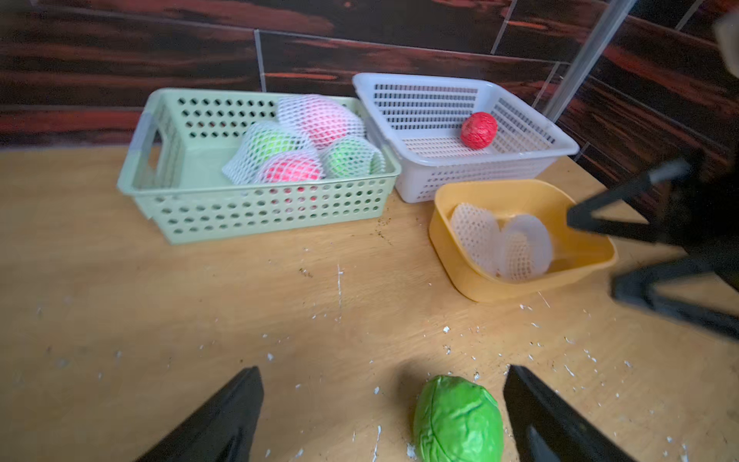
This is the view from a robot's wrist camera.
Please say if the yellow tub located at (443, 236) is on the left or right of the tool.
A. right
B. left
A
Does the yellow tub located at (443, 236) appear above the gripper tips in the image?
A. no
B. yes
B
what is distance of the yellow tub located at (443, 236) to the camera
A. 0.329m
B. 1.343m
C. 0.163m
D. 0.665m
A
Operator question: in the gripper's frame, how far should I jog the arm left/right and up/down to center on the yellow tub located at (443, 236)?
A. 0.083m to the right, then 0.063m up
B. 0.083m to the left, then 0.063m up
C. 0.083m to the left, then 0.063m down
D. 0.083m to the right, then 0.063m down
D
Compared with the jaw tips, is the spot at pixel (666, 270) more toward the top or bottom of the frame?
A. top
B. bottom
A
